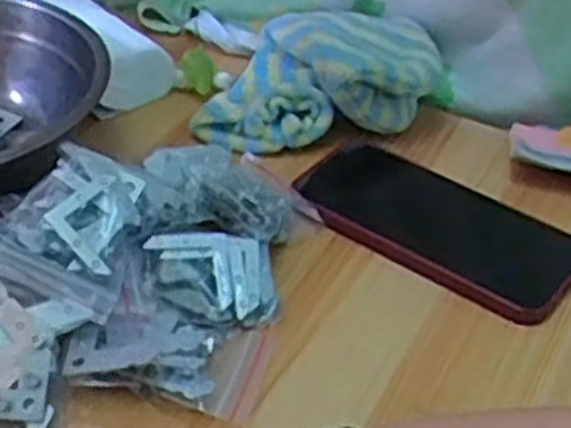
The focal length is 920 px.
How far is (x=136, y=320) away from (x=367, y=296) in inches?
5.02

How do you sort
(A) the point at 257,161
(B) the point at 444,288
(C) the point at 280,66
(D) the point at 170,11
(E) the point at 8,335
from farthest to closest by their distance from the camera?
(D) the point at 170,11 → (C) the point at 280,66 → (A) the point at 257,161 → (B) the point at 444,288 → (E) the point at 8,335

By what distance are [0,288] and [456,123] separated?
33.6cm

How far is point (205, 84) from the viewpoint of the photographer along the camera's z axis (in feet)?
2.081

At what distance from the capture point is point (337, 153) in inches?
22.75

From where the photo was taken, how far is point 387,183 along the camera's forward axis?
565 mm

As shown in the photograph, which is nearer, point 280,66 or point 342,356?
point 342,356

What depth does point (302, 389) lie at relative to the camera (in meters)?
0.443

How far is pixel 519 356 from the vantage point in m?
0.469

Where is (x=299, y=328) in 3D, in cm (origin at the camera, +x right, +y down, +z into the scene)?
(0.7, 5.9, 47.4)

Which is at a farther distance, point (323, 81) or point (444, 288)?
point (323, 81)

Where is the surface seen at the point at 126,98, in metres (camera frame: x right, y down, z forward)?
(-0.108, -0.079, 0.625)

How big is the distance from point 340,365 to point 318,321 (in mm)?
30

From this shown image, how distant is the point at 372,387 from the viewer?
0.448 meters

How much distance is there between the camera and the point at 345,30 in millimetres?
613

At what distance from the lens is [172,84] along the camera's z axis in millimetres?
636

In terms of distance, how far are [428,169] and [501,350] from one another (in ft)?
0.454

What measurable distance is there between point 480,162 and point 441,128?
0.158ft

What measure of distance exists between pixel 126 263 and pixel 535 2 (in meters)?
0.335

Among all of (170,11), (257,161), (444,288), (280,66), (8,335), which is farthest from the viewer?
(170,11)

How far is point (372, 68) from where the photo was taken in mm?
563

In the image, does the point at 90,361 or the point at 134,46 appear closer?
the point at 90,361

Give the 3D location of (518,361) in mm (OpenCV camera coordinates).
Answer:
(117, 74, 468)
